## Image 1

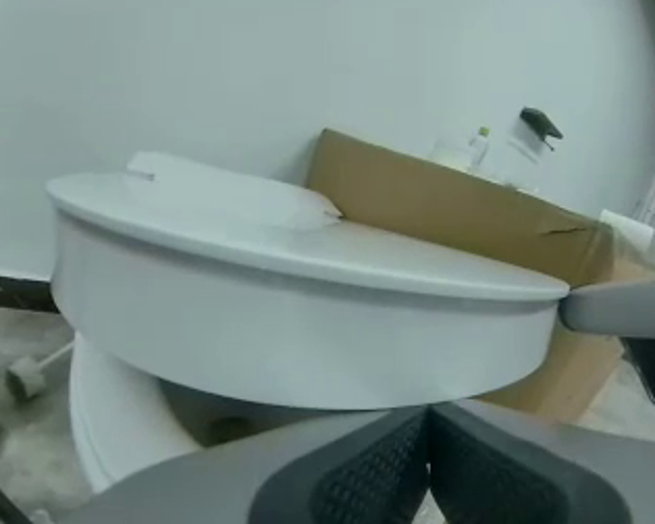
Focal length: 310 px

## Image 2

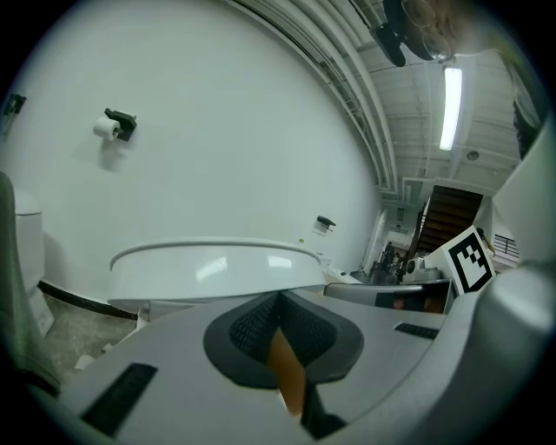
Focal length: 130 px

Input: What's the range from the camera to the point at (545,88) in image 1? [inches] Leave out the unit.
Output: 43.1
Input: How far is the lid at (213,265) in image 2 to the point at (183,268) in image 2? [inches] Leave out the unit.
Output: 0.9
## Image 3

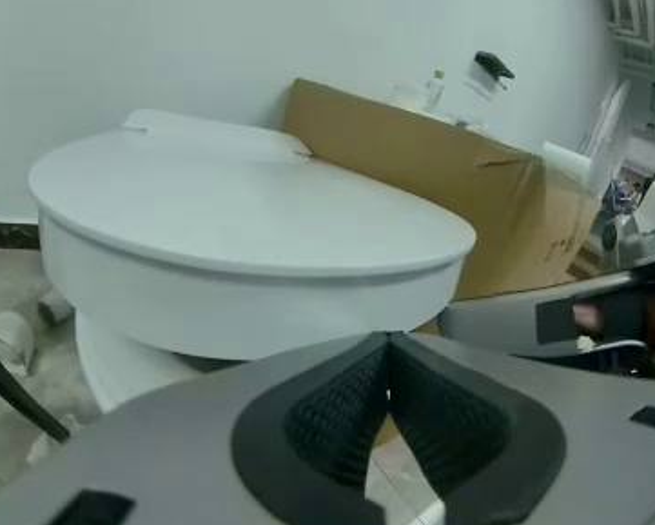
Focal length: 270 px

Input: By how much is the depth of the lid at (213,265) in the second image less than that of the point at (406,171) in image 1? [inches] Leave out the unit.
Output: 16.7
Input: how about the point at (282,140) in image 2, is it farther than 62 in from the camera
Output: No
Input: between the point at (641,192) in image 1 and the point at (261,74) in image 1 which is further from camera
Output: point at (641,192) in image 1
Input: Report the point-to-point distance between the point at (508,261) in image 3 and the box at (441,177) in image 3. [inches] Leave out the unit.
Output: 5.6
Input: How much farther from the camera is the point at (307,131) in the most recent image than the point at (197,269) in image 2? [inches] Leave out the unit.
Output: 22.5
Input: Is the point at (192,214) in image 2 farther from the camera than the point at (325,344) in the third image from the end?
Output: Yes
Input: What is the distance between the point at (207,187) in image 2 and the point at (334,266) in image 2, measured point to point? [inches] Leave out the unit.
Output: 77.8
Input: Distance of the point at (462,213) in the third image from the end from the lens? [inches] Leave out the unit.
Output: 15.5
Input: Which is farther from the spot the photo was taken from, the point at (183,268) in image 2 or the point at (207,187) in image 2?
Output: point at (207,187) in image 2
